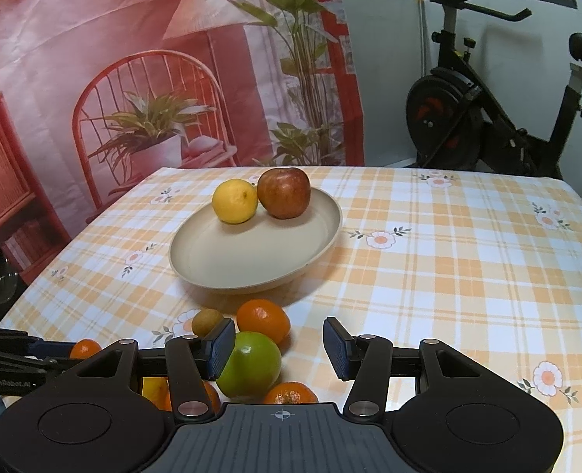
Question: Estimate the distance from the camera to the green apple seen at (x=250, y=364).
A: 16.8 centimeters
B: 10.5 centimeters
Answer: A

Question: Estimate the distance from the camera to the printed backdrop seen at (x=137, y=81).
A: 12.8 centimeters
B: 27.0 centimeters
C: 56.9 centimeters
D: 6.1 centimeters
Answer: C

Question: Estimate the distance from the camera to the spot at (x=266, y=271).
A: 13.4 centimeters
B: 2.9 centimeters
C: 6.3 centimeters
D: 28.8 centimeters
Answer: D

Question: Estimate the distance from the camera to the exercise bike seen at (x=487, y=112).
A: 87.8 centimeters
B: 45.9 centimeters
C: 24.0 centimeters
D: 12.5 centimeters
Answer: A

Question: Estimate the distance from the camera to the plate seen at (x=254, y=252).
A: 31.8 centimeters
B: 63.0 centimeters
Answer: A

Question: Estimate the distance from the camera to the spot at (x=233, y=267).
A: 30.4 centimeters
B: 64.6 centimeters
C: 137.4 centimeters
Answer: A

